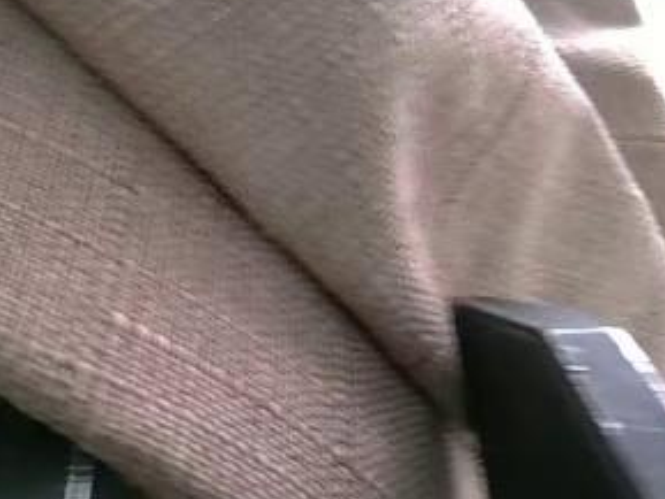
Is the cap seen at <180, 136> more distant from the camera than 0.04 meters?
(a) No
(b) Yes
b
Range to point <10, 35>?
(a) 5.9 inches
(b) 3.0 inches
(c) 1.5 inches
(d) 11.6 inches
b
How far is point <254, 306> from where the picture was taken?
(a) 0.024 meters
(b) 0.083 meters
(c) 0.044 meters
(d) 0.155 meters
b
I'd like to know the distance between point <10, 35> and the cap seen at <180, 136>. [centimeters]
1.7 centimeters.
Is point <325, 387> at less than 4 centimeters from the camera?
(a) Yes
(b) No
b
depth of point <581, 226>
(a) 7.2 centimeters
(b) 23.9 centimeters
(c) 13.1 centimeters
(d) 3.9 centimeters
c
